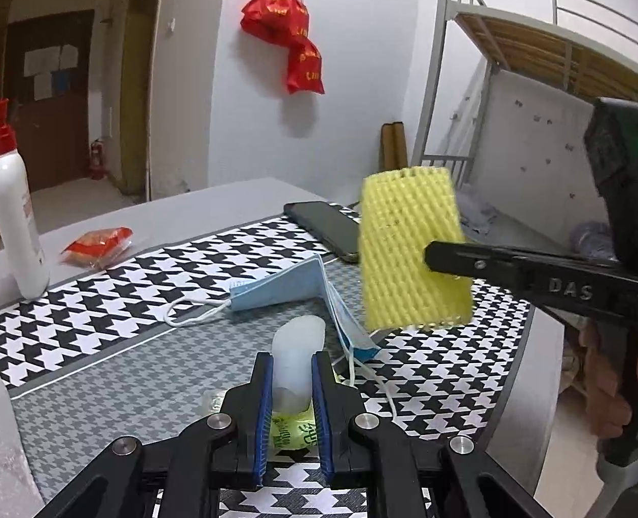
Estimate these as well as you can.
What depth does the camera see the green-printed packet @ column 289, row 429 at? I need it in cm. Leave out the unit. 14.2
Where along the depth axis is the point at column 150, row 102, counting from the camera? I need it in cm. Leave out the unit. 156.5
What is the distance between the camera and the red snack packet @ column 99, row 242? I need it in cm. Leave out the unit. 27.6
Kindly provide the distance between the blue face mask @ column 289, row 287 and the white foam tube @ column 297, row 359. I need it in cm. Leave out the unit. 14.7
